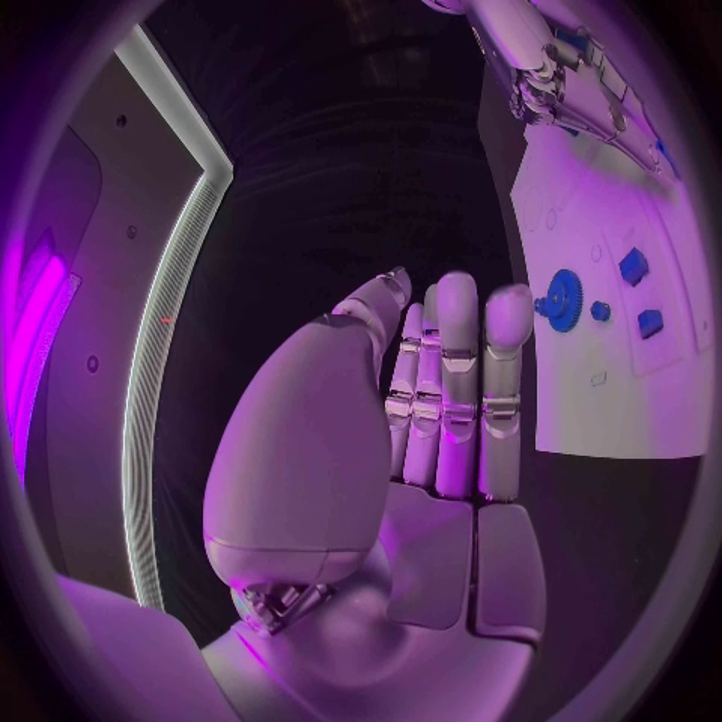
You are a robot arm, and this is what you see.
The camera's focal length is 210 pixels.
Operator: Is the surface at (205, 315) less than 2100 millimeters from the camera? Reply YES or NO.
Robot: YES.
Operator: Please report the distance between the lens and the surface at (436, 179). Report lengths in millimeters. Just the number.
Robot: 757
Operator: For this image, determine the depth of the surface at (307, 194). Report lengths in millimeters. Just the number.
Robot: 953
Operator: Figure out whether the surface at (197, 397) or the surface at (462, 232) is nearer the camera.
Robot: surface at (462, 232)
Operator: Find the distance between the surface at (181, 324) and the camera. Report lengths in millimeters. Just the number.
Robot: 1094
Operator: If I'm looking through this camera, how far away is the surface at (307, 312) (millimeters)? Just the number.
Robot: 793
